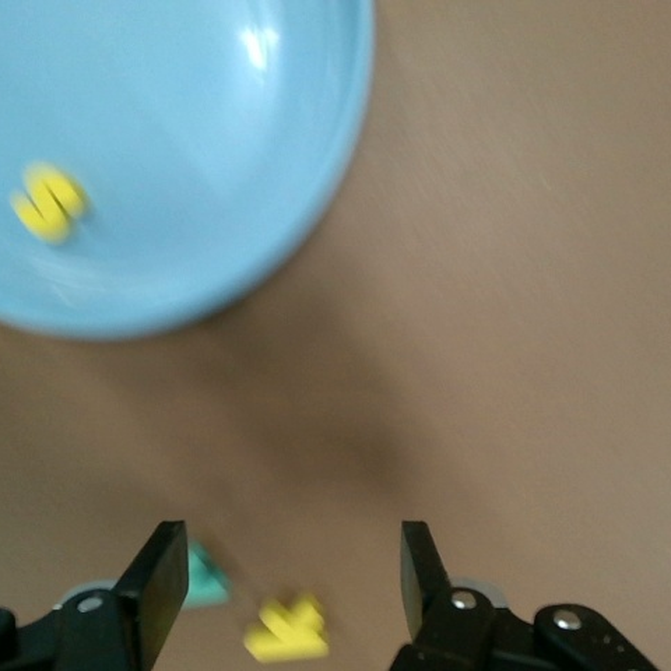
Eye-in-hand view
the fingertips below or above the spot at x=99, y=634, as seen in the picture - Above.
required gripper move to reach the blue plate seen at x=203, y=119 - Left: 3.5 cm, up: 14.0 cm and forward: 4.5 cm.
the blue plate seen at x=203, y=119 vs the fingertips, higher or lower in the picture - Higher.
